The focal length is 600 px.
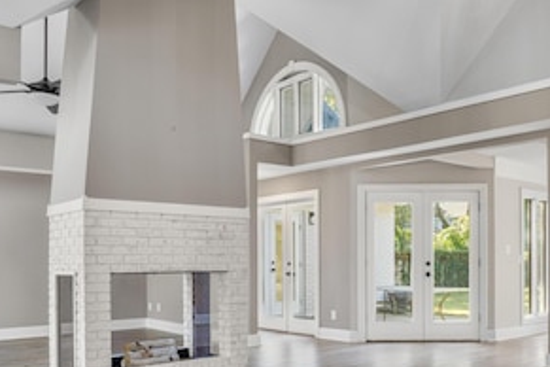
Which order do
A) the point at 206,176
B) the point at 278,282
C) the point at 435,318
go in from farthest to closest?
1. the point at 278,282
2. the point at 435,318
3. the point at 206,176

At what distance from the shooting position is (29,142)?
9.35 meters

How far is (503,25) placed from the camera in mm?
6214

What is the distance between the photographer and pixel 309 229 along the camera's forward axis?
29.3 ft

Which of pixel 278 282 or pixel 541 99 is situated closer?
pixel 541 99

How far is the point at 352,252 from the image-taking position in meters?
8.09

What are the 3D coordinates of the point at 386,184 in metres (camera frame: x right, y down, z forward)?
(1.54, 0.03, 8.08)

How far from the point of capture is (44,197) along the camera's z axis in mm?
10069

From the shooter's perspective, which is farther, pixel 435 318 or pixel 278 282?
pixel 278 282

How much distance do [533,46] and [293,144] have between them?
3.55 meters

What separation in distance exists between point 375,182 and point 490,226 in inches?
65.1

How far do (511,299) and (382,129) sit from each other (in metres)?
3.03

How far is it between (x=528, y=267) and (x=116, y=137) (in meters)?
6.22

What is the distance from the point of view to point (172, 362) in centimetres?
498

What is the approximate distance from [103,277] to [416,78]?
12.7 feet

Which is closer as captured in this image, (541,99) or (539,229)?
(541,99)

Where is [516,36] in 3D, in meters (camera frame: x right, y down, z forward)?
(2.50, -1.49, 6.10)

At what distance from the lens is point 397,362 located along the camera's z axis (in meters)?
6.17

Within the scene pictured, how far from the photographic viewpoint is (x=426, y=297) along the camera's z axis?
25.5 ft

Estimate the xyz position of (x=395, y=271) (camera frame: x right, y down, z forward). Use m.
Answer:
(1.67, 1.21, 7.99)

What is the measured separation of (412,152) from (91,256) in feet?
13.0

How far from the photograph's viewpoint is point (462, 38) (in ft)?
20.4

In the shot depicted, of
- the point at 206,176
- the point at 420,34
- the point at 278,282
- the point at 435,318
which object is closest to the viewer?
the point at 206,176
